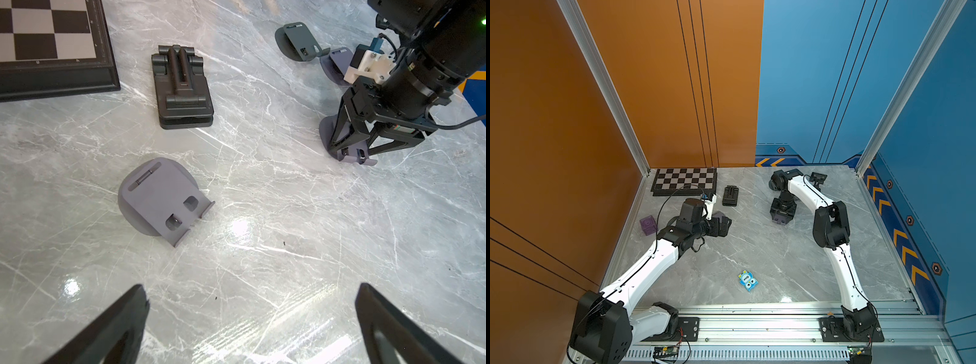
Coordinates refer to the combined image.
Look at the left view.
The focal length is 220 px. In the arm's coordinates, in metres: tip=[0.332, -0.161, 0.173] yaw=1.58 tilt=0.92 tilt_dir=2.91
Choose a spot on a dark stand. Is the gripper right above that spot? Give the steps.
Dark stand: at (298, 41)
Spot straight below the gripper: (209, 284)
Offset right in the picture: about 0.130 m
Offset up in the picture: about 0.372 m
Picture right, in the arm's axes = (cos(yaw), sin(yaw)) = (cos(1.58), sin(1.58)) = (-0.009, 1.000)
Picture up, in the arm's axes = (-sin(yaw), cos(yaw)) = (-1.000, -0.009)
Move = offset right * picture right + offset up * picture up = 0.130 * (-0.009, 1.000) + 0.372 * (-1.000, -0.009) = (-0.373, 0.127) m
New position = tip + move = (0.332, -0.161) + (-0.373, 0.127) = (-0.041, -0.034) m
Distance to move = sqrt((-0.373)^2 + 0.127^2) = 0.394 m
Lined up (within 0.02 m)? 0.394 >= 0.02, so no
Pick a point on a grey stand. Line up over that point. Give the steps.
Grey stand: at (335, 63)
Spot straight below the gripper: (209, 284)
Offset right in the picture: about 0.202 m
Offset up in the picture: about 0.344 m
Picture right, in the arm's axes = (cos(yaw), sin(yaw)) = (cos(1.58), sin(1.58)) = (-0.009, 1.000)
Picture up, in the arm's axes = (-sin(yaw), cos(yaw)) = (-1.000, -0.009)
Move = offset right * picture right + offset up * picture up = 0.202 * (-0.009, 1.000) + 0.344 * (-1.000, -0.009) = (-0.346, 0.199) m
New position = tip + move = (0.332, -0.161) + (-0.346, 0.199) = (-0.014, 0.038) m
Distance to move = sqrt((-0.346)^2 + 0.199^2) = 0.399 m
Lined up before moving (within 0.02 m)? 0.399 >= 0.02, so no
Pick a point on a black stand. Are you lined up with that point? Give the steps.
Black stand: at (182, 86)
Spot straight below the gripper: (209, 284)
Offset right in the picture: about -0.053 m
Offset up in the picture: about 0.211 m
Picture right, in the arm's axes = (cos(yaw), sin(yaw)) = (cos(1.58), sin(1.58)) = (-0.009, 1.000)
Picture up, in the arm's axes = (-sin(yaw), cos(yaw)) = (-1.000, -0.009)
Move = offset right * picture right + offset up * picture up = -0.053 * (-0.009, 1.000) + 0.211 * (-1.000, -0.009) = (-0.211, -0.055) m
New position = tip + move = (0.332, -0.161) + (-0.211, -0.055) = (0.121, -0.216) m
Distance to move = sqrt((-0.211)^2 + (-0.055)^2) = 0.218 m
Lined up (within 0.02 m)? 0.218 >= 0.02, so no
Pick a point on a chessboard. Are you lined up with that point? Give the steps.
Chessboard: at (17, 23)
Spot straight below the gripper: (209, 284)
Offset right in the picture: about -0.231 m
Offset up in the picture: about 0.246 m
Picture right, in the arm's axes = (cos(yaw), sin(yaw)) = (cos(1.58), sin(1.58)) = (-0.009, 1.000)
Picture up, in the arm's axes = (-sin(yaw), cos(yaw)) = (-1.000, -0.009)
Move = offset right * picture right + offset up * picture up = -0.231 * (-0.009, 1.000) + 0.246 * (-1.000, -0.009) = (-0.244, -0.233) m
New position = tip + move = (0.332, -0.161) + (-0.244, -0.233) = (0.088, -0.394) m
Distance to move = sqrt((-0.244)^2 + (-0.233)^2) = 0.337 m
Lined up (within 0.02 m)? 0.337 >= 0.02, so no
